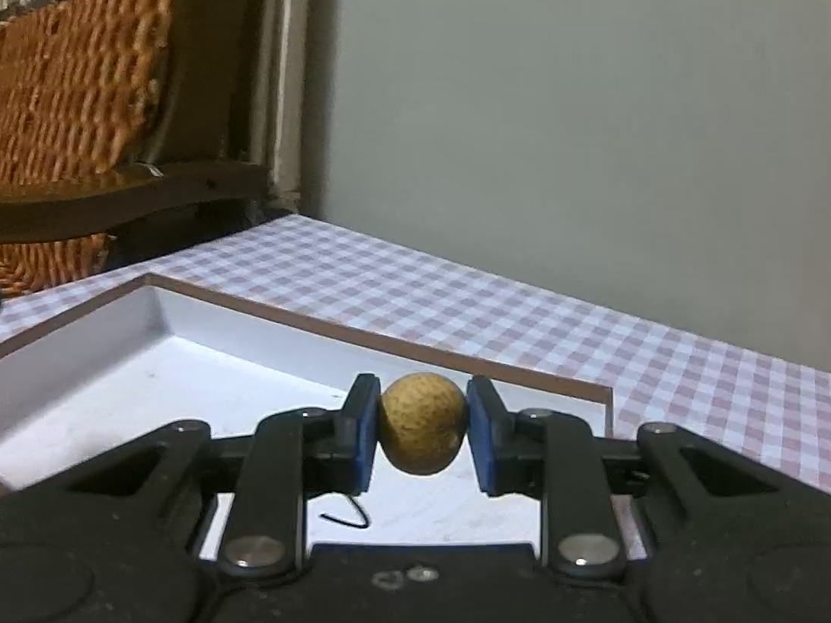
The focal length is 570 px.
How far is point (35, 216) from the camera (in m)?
0.453
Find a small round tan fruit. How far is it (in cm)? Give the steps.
Pixel: (422, 409)
Edges: (422, 372), (422, 474)
Size in the image = 474 - 372 = 102 px
Actual size ≈ 2.4 cm
Distance from the camera = focal length × actual size / size in the image = 570 × 2.4 / 102 = 13.4 cm
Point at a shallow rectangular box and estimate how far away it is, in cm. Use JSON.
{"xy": [155, 350], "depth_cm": 36.7}
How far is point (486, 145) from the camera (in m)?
0.615
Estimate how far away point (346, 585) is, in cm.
5.2
